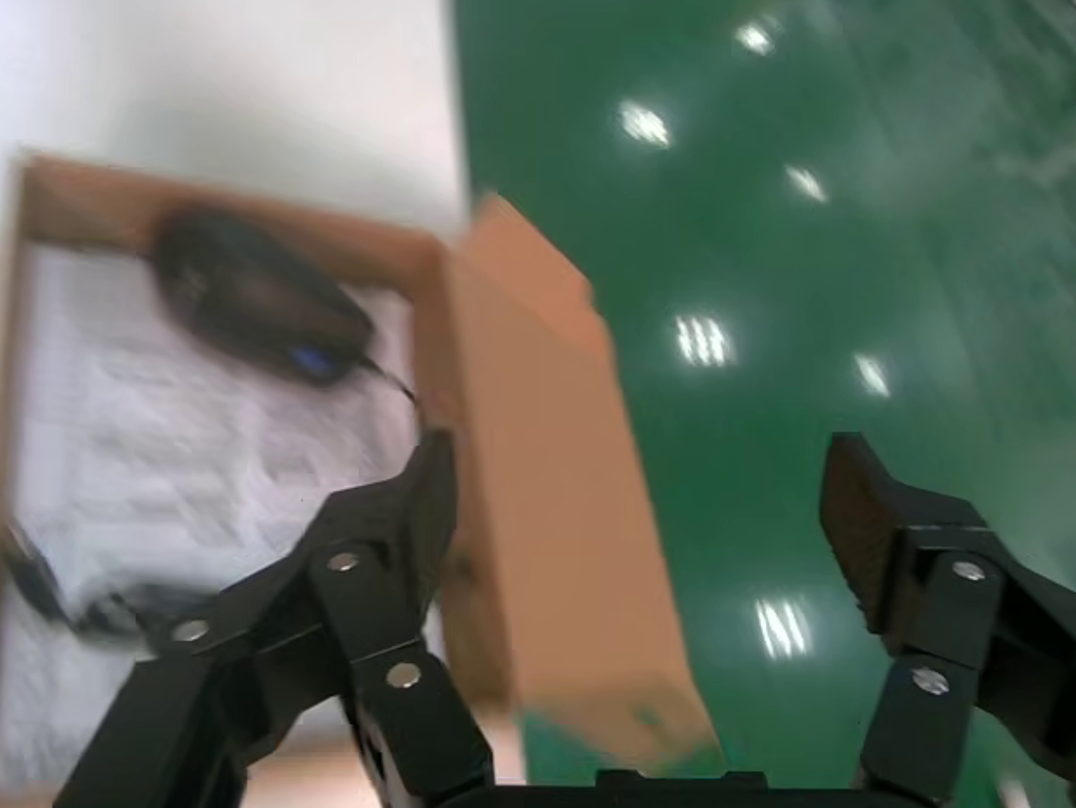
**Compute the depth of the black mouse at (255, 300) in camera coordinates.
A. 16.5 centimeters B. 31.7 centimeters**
B

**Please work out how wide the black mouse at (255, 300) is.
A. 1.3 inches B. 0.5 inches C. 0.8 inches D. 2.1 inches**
D

